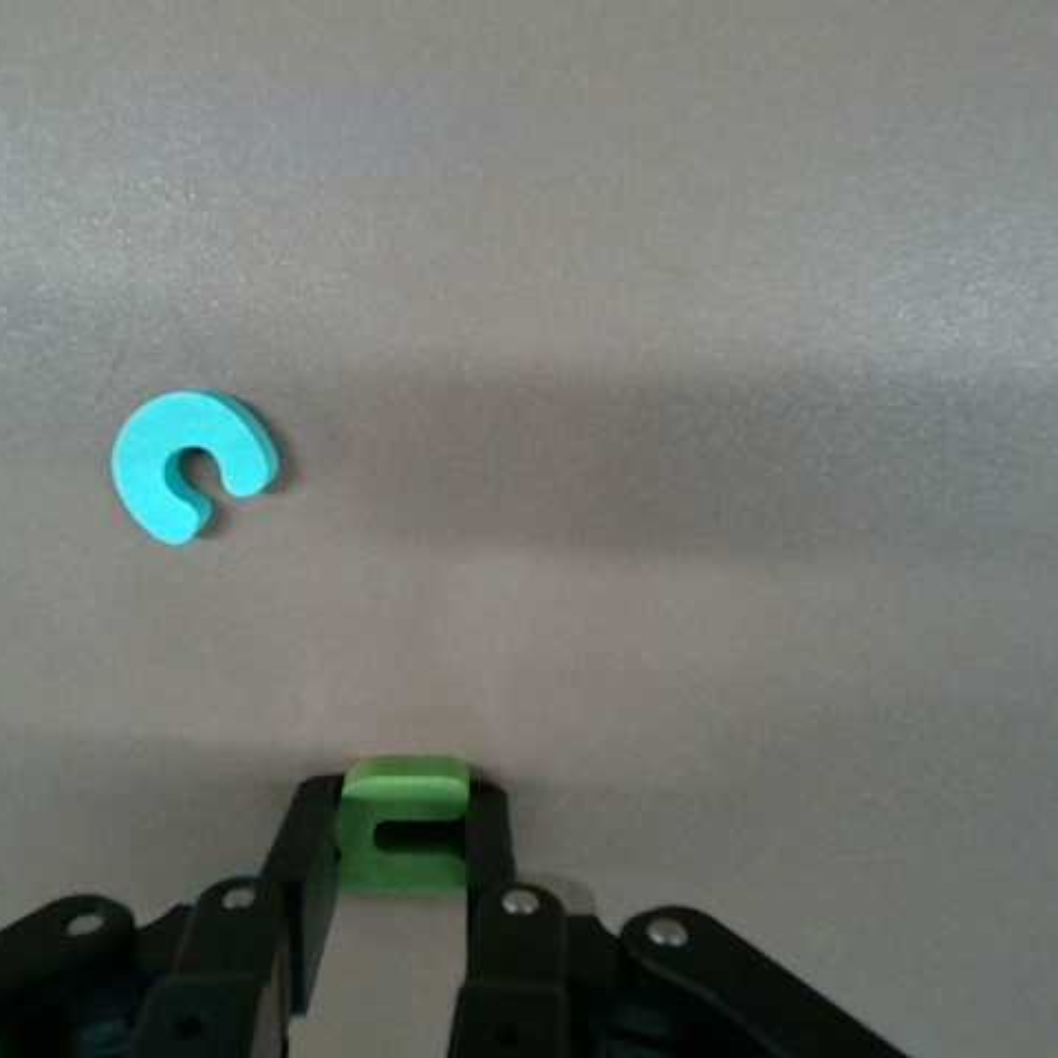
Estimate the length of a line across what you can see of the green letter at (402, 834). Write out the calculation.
Real size ≈ 2.4 cm
Edges: (402, 757), (402, 893)
Size in the image = 893 - 757 = 136 px
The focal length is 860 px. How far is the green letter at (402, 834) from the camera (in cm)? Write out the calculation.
Depth = focal length * real size / size in the image = 860 * 2.4 / 136 = 15.2 cm
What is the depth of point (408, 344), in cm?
14.0
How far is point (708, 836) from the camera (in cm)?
15.7
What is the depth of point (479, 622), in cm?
15.0
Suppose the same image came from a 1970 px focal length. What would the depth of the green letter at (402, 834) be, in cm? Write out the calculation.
Depth = focal length * real size / size in the image = 1970 * 2.4 / 136 = 34.8 cm
